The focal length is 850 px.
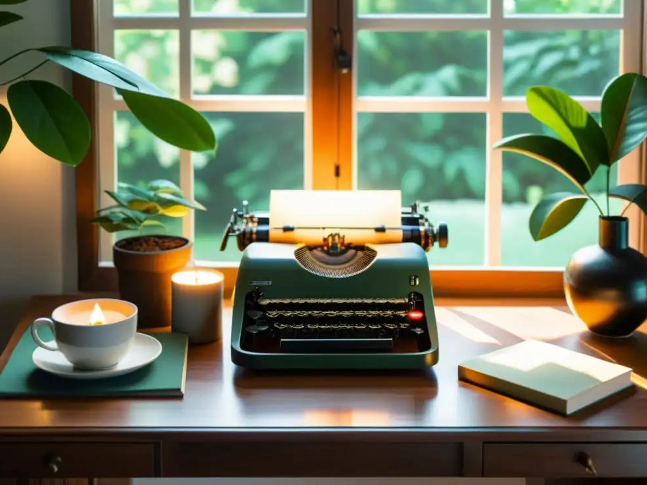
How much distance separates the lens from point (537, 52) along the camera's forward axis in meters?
2.03

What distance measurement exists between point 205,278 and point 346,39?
0.66 meters

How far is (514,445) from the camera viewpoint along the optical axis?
49.2 inches

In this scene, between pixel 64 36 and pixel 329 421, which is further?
pixel 64 36

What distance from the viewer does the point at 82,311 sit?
4.92 feet

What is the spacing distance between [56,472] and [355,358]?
50cm

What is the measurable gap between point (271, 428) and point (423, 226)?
0.61m

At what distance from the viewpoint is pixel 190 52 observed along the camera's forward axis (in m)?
1.97

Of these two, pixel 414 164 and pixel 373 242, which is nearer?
pixel 373 242

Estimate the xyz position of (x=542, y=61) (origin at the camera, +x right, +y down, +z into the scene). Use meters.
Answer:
(0.52, -0.43, 2.03)

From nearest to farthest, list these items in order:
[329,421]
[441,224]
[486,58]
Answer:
[329,421] < [441,224] < [486,58]

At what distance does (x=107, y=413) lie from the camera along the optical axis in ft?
4.21

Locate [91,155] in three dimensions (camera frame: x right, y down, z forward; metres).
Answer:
(-0.53, -0.20, 1.95)

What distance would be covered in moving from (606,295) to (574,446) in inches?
17.4

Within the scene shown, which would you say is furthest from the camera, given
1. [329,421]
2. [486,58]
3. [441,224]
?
[486,58]

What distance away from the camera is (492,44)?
6.49 feet

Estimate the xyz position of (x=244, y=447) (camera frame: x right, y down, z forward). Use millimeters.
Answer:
(-116, 303, 1257)

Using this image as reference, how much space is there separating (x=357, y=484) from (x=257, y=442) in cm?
106

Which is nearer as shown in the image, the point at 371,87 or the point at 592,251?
the point at 592,251

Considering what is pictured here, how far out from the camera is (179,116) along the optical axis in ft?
4.75

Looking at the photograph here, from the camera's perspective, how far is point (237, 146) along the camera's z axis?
2086 millimetres

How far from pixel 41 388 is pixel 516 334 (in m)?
0.88

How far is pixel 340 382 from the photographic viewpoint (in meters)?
1.42
